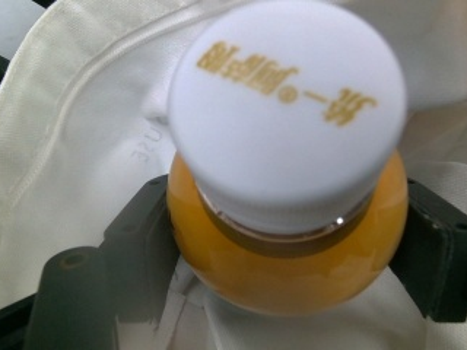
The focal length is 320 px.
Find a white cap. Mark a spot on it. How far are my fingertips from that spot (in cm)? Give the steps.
Where the fingertips would meet: at (274, 193), depth ≈ 11.2 cm
White cap: at (289, 98), depth ≈ 2.9 cm
Forward = object depth - fingertip depth = 2.9 - 11.2 = -8.3 cm
Right of the fingertips ≈ -0.5 cm
Down from the fingertips ≈ -1.4 cm
Straight-line distance = sqrt(forward^2 + right^2 + down^2) = sqrt((-8.3)^2 + (-0.5)^2 + (-1.4)^2) = 8.4 cm
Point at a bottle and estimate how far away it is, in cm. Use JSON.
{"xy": [286, 180], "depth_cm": 2.7}
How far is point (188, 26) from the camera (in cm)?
15.2
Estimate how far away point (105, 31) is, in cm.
14.5
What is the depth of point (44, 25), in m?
0.123
